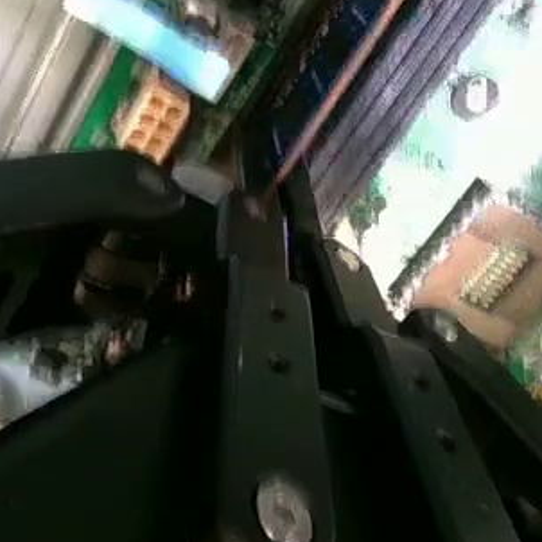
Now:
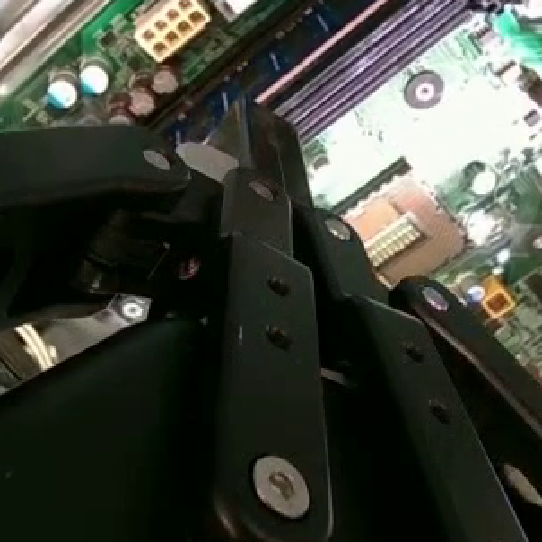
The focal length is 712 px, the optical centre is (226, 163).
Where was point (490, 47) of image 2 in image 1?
[539, 23]
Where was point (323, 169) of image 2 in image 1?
[385, 218]
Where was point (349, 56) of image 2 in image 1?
[370, 92]
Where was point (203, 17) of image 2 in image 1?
[181, 110]
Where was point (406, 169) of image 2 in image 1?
[485, 191]
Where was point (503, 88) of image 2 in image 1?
out of view
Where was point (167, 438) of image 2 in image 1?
on the gripper
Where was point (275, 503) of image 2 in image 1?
on the gripper
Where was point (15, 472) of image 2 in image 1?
on the gripper
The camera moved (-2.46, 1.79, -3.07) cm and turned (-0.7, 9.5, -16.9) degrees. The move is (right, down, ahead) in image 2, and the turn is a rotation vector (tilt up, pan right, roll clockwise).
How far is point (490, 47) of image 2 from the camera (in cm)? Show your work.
Match in image 1: (539, 23)
Lens distortion: small
Without the rotation = (539, 23) rotated by (0.7, -9.5, 16.9) degrees = (435, 98)
Shift in x = 435 − 490 = -55 px
Pixels from centre = 435 − 226 = 209 px
Depth = (focal length × move right − pixels from centre × move ahead) ÷ shift = (712 × (-2.46) − 209 × (-3.07)) ÷ (-55) = (-1751.52 − (-641.63)) ÷ (-55) = -1109.89 ÷ (-55) = 20.2 cm
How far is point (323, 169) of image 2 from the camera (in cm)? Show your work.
Match in image 1: (385, 218)
Lens distortion: small
Without the rotation = (385, 218) rotated by (0.7, -9.5, 16.9) degrees = (245, 234)
Shift in x = 245 − 323 = -78 px
Pixels from centre = 245 − 226 = 19 px
Depth = (focal length × move right − pixels from centre × move ahead) ÷ shift = (712 × (-2.46) − 19 × (-3.07)) ÷ (-78) = (-1751.52 − (-58.33)) ÷ (-78) = -1693.19 ÷ (-78) = 21.7 cm
